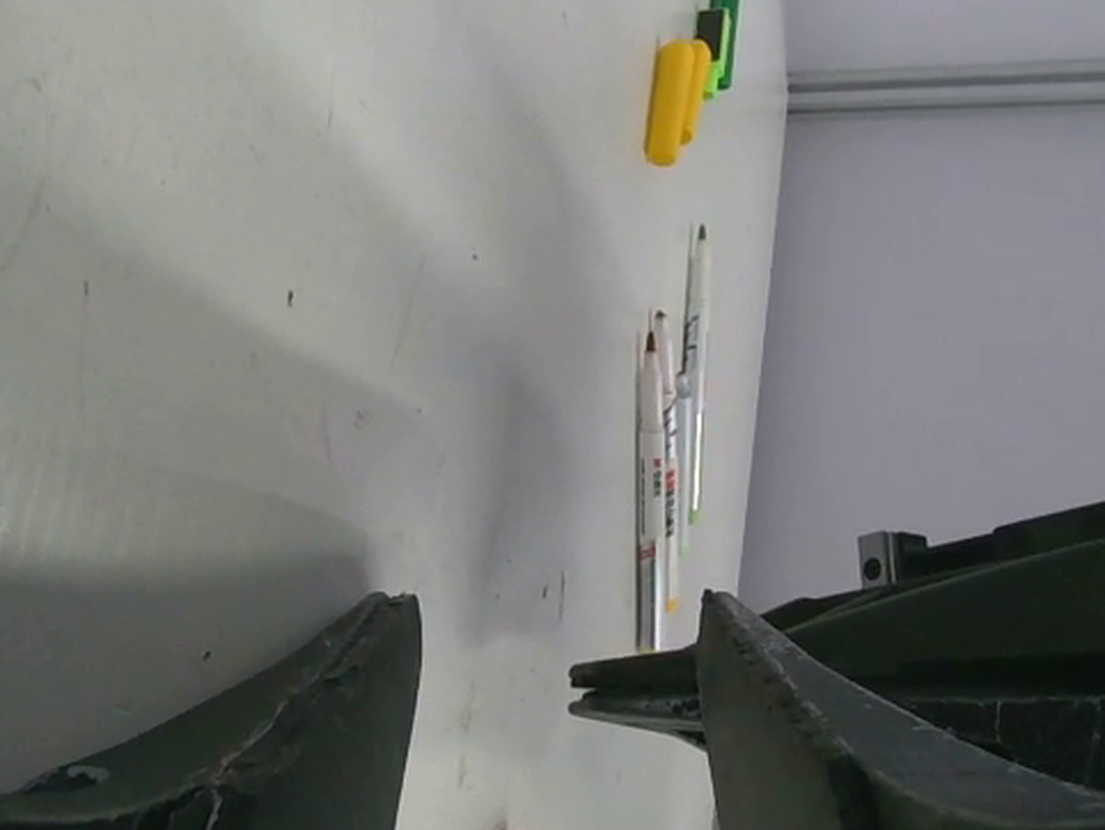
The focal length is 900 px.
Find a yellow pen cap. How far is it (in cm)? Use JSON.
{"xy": [675, 58], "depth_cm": 30.9}
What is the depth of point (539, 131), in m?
0.209
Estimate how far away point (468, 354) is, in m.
0.182
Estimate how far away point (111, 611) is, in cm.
9.8
